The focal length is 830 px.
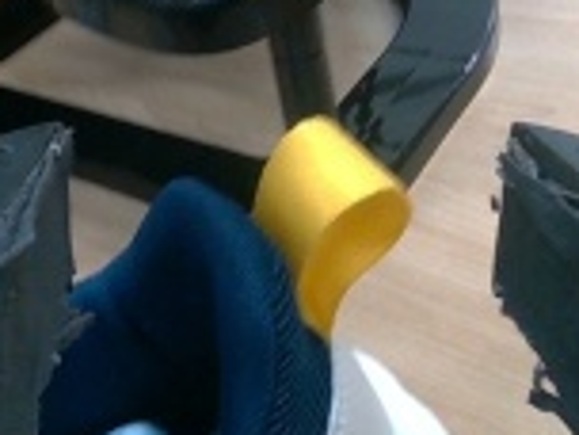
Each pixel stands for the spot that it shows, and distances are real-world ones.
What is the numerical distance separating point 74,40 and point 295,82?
0.217 meters

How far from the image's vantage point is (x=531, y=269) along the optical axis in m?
0.099

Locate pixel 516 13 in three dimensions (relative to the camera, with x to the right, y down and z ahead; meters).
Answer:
(0.098, -0.090, 0.365)

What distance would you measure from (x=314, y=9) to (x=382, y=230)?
0.098 m

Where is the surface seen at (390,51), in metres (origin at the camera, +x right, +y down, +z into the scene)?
(0.041, -0.068, 0.338)

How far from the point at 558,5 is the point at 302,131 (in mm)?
260

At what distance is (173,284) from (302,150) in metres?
0.037

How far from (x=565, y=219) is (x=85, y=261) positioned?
22.8cm

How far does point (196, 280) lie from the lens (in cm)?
14.8

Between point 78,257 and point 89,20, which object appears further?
point 78,257

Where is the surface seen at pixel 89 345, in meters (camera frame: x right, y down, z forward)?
(-0.042, 0.026, 0.174)

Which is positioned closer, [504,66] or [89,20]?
[89,20]

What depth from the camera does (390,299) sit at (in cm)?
26.1

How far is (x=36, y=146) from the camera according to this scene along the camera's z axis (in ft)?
0.312

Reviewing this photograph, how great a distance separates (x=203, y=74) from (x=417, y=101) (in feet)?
0.349

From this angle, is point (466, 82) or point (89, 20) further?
point (466, 82)

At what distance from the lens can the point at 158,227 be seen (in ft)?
0.511

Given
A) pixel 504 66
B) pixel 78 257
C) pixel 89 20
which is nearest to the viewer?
pixel 89 20

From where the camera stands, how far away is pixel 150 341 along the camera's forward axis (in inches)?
6.69

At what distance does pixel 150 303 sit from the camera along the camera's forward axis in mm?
164

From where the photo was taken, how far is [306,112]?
0.241 m

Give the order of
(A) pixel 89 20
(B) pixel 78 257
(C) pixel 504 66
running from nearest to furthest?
1. (A) pixel 89 20
2. (B) pixel 78 257
3. (C) pixel 504 66

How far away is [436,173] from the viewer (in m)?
0.298
